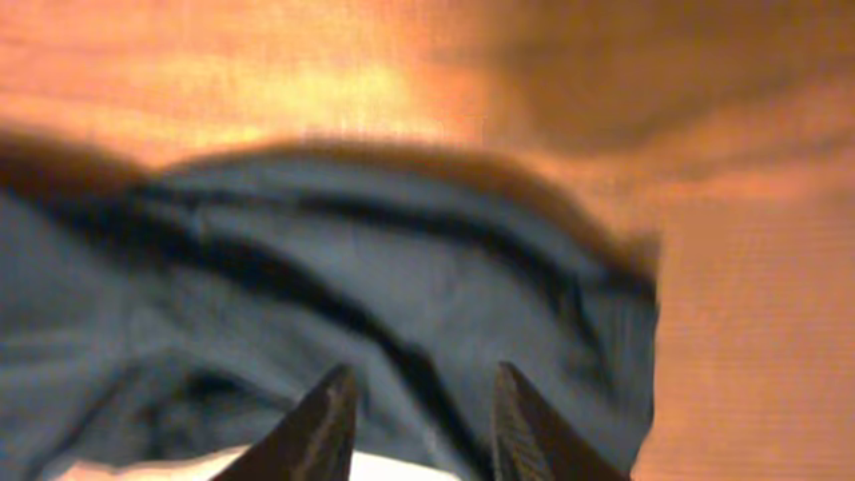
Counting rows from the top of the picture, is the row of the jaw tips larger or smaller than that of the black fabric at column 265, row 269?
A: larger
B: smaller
A

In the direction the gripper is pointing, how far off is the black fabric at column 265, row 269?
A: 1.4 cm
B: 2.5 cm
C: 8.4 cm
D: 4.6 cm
C

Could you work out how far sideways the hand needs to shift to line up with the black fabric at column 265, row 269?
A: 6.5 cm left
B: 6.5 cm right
A

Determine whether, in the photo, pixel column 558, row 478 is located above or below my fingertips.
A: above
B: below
B

